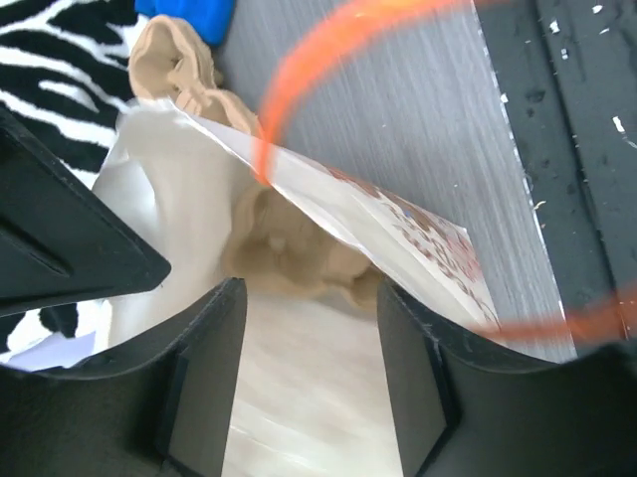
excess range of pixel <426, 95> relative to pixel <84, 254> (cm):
23.7
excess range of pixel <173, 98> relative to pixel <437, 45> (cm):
12.4
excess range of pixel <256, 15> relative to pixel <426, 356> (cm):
35.5
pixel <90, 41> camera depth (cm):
46.4
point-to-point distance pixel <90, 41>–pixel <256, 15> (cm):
20.6
